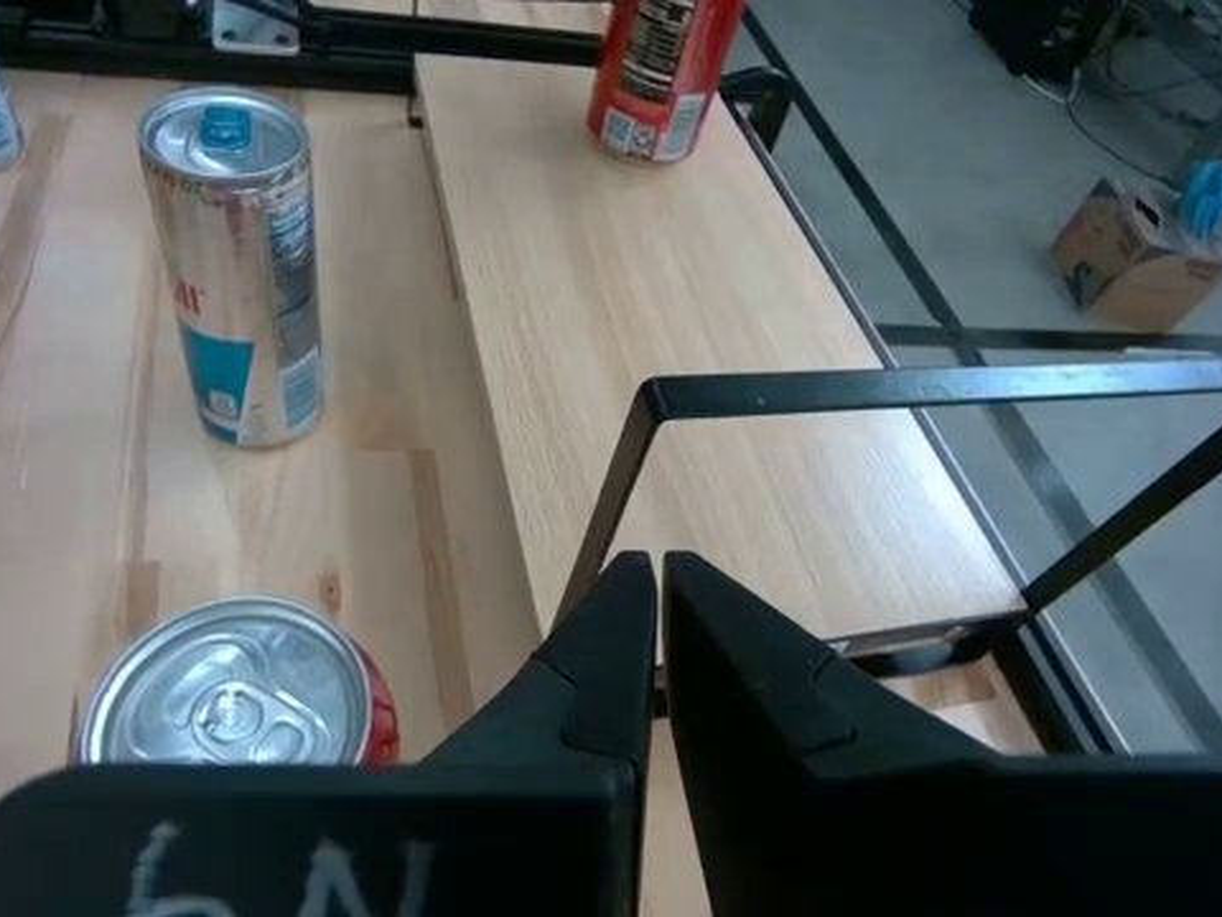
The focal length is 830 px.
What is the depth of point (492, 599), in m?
0.330
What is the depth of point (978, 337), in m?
1.942
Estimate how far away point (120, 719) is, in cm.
16.1
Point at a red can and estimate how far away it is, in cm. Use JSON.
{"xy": [668, 39], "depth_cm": 42.1}
